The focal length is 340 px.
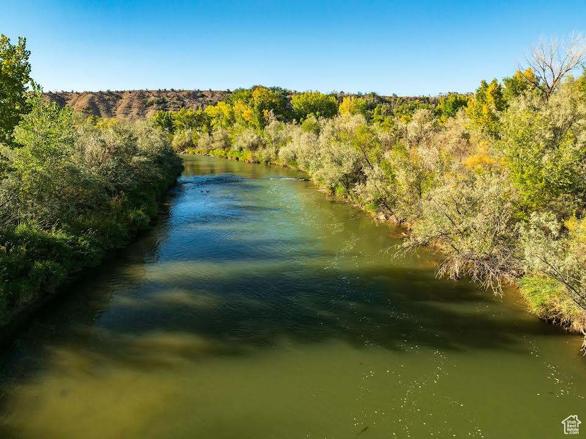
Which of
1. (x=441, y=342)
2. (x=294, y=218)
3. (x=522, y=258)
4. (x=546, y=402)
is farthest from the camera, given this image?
(x=294, y=218)

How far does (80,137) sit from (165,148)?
21759 mm

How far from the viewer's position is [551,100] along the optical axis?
23.2 m

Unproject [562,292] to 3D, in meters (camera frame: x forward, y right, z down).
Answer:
(12.59, 10.04, 2.73)

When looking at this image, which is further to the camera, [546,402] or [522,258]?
[522,258]

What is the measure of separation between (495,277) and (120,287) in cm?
1906

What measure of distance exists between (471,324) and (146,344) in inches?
525

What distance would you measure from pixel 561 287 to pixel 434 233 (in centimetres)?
607

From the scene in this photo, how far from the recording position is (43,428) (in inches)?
373

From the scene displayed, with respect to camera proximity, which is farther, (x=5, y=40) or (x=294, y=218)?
(x=294, y=218)

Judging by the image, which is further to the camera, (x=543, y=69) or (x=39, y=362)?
(x=543, y=69)

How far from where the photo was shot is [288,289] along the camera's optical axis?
17.4 metres

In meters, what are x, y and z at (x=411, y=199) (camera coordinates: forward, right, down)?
(23.89, 8.39, -1.38)

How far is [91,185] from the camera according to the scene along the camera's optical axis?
21875mm

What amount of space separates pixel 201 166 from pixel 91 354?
192 feet

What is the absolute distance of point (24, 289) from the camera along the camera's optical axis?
1464 centimetres

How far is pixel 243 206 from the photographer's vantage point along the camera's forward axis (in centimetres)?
3444

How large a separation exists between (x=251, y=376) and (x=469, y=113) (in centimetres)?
4014

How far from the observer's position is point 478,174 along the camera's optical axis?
1930cm

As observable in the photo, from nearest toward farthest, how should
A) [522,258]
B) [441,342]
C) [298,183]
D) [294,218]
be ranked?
[441,342]
[522,258]
[294,218]
[298,183]

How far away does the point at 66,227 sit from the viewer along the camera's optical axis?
1905 cm

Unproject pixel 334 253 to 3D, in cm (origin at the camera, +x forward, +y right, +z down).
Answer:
(2208, 273, 223)

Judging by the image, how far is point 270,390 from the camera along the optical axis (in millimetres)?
10992
